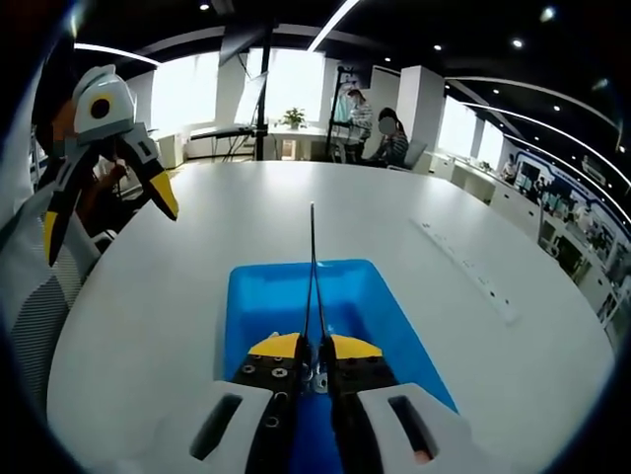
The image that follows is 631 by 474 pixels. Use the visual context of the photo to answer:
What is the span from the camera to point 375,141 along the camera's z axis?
3252 millimetres

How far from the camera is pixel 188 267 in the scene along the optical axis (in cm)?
21.9

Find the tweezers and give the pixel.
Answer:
(312, 268)

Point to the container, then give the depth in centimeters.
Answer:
(258, 306), 17.4 centimeters

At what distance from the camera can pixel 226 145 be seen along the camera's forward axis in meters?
3.63

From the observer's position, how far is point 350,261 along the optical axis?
18.3 centimetres

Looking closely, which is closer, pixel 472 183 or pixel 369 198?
pixel 369 198

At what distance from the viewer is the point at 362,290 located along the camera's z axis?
186 millimetres

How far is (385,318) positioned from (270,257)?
0.16m

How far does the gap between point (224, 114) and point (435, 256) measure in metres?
4.49

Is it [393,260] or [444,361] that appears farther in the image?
[393,260]

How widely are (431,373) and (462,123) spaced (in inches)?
235.28

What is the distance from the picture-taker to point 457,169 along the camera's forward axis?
92.15 inches

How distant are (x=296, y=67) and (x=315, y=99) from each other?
2.671 feet

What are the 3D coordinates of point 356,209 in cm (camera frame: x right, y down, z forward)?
(7.9, -6.3, 40.7)

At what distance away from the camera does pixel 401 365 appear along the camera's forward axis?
0.400 ft

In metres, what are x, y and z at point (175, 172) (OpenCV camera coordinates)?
(-2.506, -1.219, 2.915)

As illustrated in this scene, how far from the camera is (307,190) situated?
46.8cm

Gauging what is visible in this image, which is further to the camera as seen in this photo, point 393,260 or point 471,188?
point 471,188
